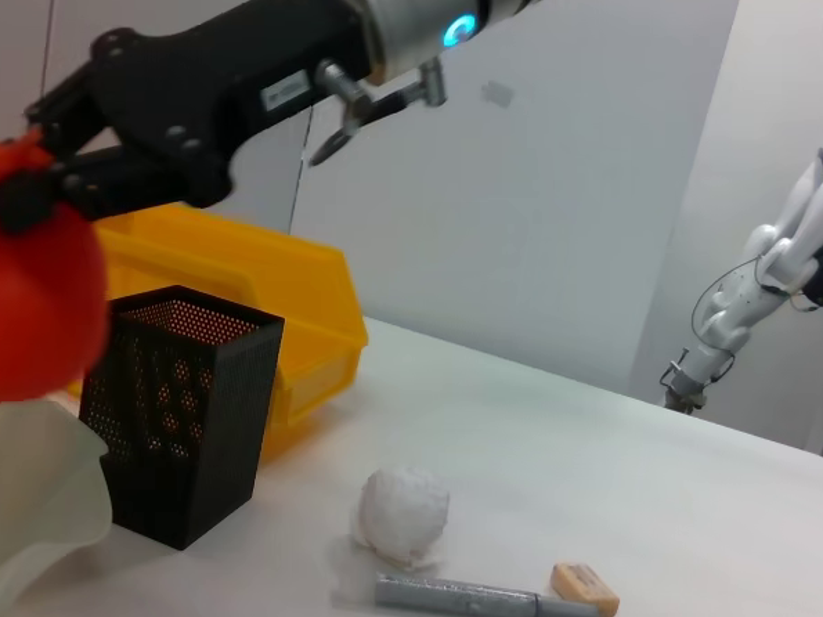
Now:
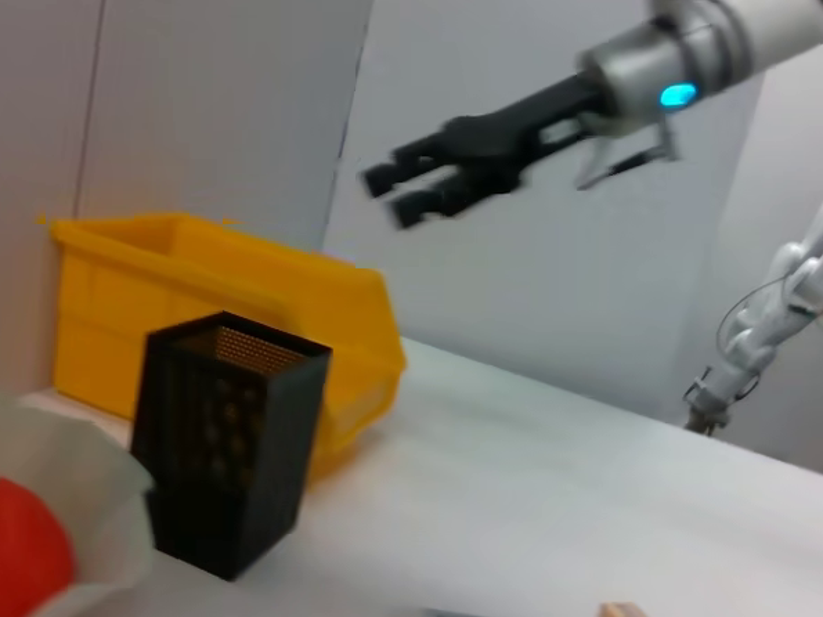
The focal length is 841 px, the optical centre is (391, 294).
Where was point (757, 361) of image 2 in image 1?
[731, 343]
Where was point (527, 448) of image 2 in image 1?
[492, 422]
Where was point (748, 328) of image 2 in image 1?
[723, 310]
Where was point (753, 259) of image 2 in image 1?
[728, 242]
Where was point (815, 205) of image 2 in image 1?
[788, 187]
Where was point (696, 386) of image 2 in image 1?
[672, 369]
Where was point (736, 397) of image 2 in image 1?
[712, 379]
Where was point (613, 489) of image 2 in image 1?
[575, 459]
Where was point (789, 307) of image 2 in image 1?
[762, 288]
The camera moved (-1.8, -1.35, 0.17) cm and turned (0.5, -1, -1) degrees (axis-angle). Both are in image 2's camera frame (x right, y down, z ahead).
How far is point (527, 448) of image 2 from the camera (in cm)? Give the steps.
Same point in image 1: (492, 422)
Lens distortion: small
Corrected for the turn = (492, 422) rotated by (-0.5, 1, 1) degrees = (505, 432)
Disparity in x = 505 - 527 = -22 px
Pixels from centre = 505 - 391 = 114 px
Depth = (focal length × move right - pixels from centre × move ahead) / disparity = (841 × (-1.8) - 114 × 0.17) / (-22) = (-1513.8 - 19.38) / (-22) = -1533.18 / (-22) = 69.7 cm
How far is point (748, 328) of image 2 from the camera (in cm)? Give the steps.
Same point in image 1: (723, 310)
Lens distortion: small
Corrected for the turn = (723, 310) rotated by (-0.5, 1, 1) degrees = (740, 323)
Disparity in x = 740 - 748 = -8 px, too small to triangulate
Depth ≈ 186.6 cm
